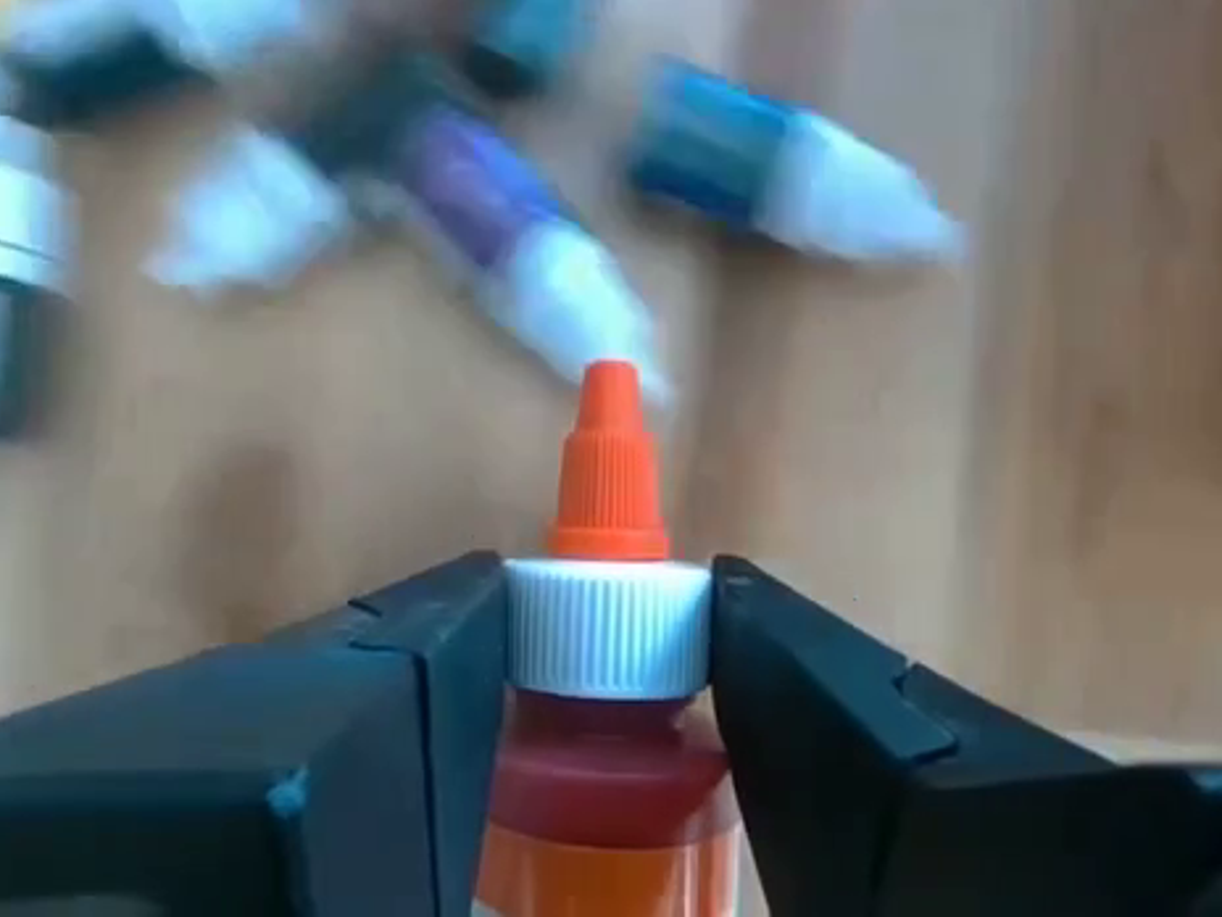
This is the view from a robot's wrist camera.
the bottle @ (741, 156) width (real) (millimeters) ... 19
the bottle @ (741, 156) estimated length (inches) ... 2.0
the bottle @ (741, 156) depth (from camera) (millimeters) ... 124
